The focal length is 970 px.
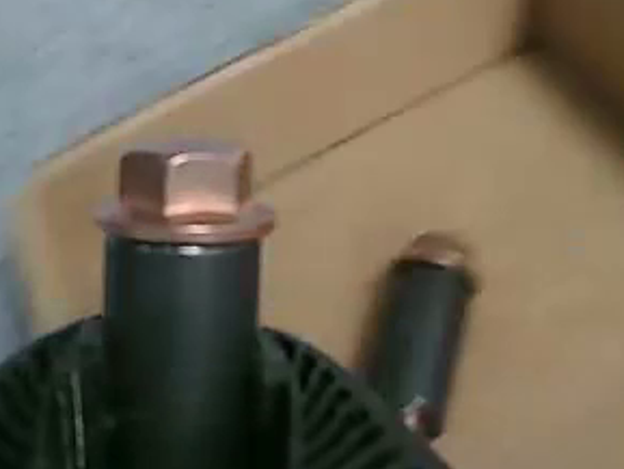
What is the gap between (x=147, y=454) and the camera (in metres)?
0.115

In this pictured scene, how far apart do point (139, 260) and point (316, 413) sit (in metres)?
0.026

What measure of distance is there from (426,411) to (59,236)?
10.0 centimetres

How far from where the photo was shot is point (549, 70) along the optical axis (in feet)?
0.902

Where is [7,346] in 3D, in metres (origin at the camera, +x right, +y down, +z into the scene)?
(-0.083, 0.031, 0.262)

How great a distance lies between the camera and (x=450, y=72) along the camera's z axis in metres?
0.270

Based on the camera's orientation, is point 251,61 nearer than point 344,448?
No

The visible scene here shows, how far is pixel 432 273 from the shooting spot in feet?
0.740

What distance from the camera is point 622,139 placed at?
10.01 inches

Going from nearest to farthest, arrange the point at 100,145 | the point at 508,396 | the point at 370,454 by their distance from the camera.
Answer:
1. the point at 370,454
2. the point at 508,396
3. the point at 100,145

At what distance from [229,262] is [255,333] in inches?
0.47

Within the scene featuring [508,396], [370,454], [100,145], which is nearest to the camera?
[370,454]

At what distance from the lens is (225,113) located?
0.250 m

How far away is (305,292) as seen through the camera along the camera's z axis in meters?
0.247

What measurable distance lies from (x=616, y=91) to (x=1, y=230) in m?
0.181

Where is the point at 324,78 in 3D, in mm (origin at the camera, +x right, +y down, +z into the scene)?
(4, -41, 255)

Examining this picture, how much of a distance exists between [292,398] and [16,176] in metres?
0.215

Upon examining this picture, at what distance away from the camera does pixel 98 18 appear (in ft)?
1.137

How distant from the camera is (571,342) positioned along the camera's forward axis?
8.73 inches

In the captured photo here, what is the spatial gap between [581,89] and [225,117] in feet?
0.318

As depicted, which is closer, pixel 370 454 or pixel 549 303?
pixel 370 454

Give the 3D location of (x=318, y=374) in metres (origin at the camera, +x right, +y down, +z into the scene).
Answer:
(0.001, 0.016, 0.117)

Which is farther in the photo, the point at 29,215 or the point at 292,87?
the point at 292,87
